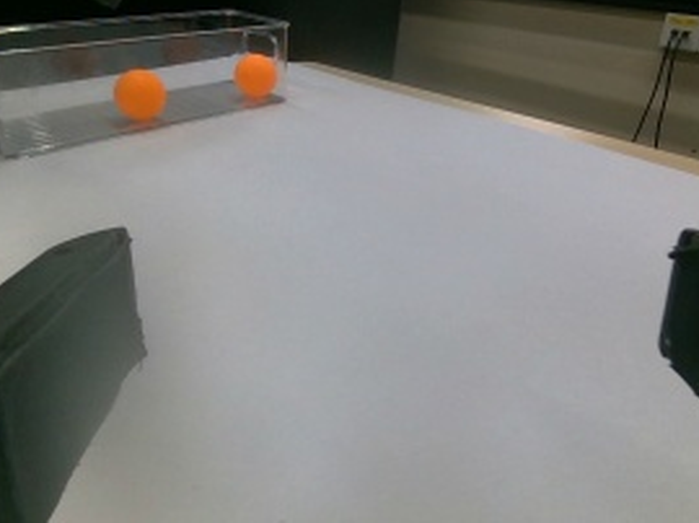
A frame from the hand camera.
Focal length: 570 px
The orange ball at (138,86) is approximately 39mm in width.
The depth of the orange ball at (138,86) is 425mm.
